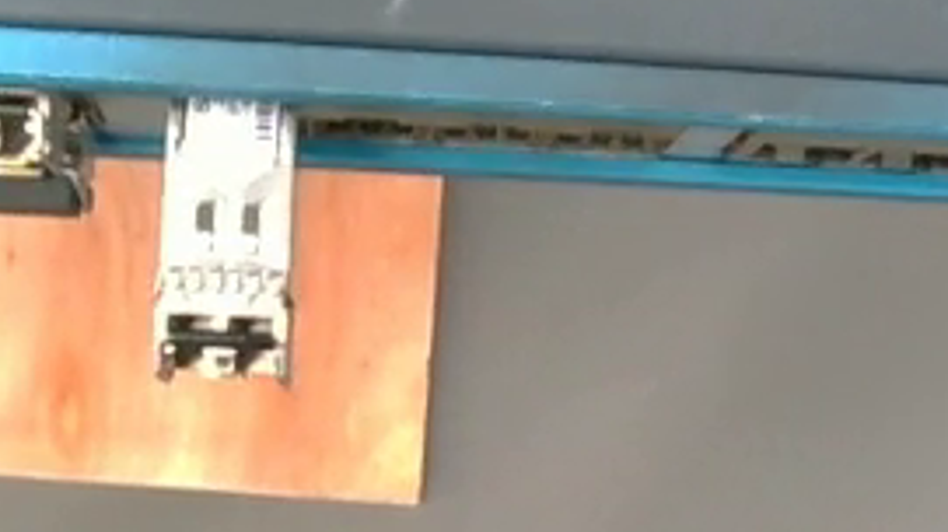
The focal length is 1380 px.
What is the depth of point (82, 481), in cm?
42.2
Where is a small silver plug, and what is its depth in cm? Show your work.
Location: (229, 243)
Edge pixels: (158, 237), (291, 241)
Size in the image = √((291 - 158)² + (241 - 237)²) = 133 px
Physical size ≈ 1.4 cm
Depth = focal length · physical size / size in the image = 1380 · 1.4 / 133 = 14.5 cm
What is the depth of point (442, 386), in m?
0.440
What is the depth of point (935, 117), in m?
0.140
